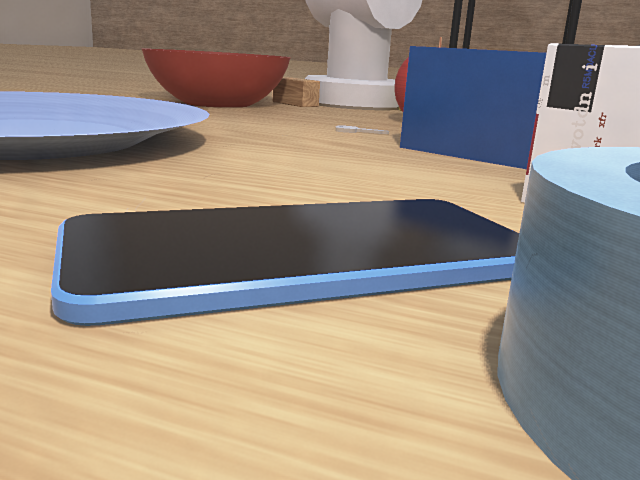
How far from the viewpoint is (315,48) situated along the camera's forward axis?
130.68 inches

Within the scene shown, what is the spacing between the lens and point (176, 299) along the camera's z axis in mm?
147

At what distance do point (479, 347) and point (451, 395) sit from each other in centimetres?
2.5

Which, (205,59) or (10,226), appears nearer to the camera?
(10,226)

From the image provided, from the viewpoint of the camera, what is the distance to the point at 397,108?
2.447 feet

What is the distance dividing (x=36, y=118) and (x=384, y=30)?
0.446m

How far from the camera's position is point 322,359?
13.4 cm

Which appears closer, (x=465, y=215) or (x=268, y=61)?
(x=465, y=215)

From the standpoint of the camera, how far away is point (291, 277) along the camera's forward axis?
0.524 ft

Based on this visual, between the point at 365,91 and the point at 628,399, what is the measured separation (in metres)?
0.658

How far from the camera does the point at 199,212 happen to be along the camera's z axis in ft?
0.705

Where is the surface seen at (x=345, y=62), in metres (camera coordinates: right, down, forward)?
(0.033, -0.227, 0.733)

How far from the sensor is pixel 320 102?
0.735 meters

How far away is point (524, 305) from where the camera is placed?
0.376 feet

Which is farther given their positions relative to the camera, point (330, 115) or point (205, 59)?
point (330, 115)

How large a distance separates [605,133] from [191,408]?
0.222 metres

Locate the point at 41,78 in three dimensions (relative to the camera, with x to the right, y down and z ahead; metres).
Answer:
(-0.443, -0.257, 0.914)
